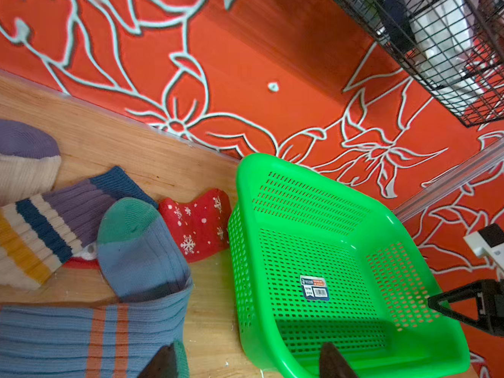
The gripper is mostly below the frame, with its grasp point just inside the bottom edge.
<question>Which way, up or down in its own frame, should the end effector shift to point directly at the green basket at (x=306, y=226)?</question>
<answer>To aim directly at the green basket at (x=306, y=226), the end effector must shift, in its own frame, down.</answer>
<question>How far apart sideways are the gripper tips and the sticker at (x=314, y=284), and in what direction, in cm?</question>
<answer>For the fingers to line up with the sticker at (x=314, y=284), the hand should shift 11.0 cm to the right.</answer>
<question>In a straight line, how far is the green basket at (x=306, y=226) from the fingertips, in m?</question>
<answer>The straight-line distance between the gripper tips and the green basket at (x=306, y=226) is 0.383 m.</answer>
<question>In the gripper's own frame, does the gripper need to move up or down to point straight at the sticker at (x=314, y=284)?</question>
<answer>To aim directly at the sticker at (x=314, y=284), the end effector must shift, in its own frame, down.</answer>
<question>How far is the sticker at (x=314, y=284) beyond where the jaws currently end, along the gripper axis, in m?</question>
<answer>The approach depth from the fingertips to the sticker at (x=314, y=284) is about 0.246 m.</answer>
